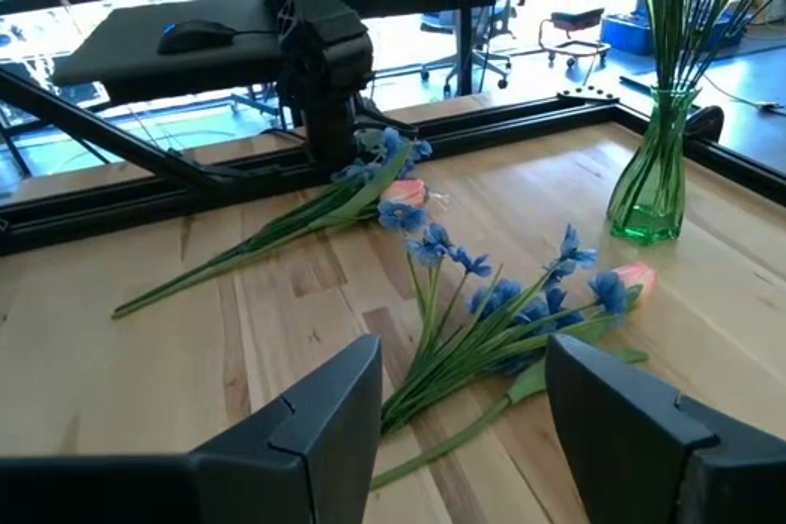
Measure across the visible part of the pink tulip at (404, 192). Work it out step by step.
True size ≈ 3.9 cm
Opposite edges: (383, 192), (426, 192)
Apparent size = 426 − 383 = 43 px
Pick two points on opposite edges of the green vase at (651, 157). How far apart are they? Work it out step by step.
True size ≈ 12.4 cm
Opposite edges: (641, 243), (659, 91)
Apparent size = √((659 − 641)² + (243 − 91)²) = 153 px
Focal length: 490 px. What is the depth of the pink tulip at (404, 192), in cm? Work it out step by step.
Distance = focal length × true size ÷ apparent size = 490 × 3.9 ÷ 43 = 44.4 cm
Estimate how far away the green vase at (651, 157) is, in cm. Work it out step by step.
Distance = focal length × true size ÷ apparent size = 490 × 12.4 ÷ 153 = 39.7 cm
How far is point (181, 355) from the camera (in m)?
0.342
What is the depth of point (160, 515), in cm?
3.6
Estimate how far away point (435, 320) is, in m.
0.355
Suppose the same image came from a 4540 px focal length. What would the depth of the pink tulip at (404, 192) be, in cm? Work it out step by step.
Distance = focal length × true size ÷ apparent size = 4540 × 3.9 ÷ 43 = 411.8 cm
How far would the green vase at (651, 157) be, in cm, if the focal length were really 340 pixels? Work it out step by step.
Distance = focal length × true size ÷ apparent size = 340 × 12.4 ÷ 153 = 27.6 cm
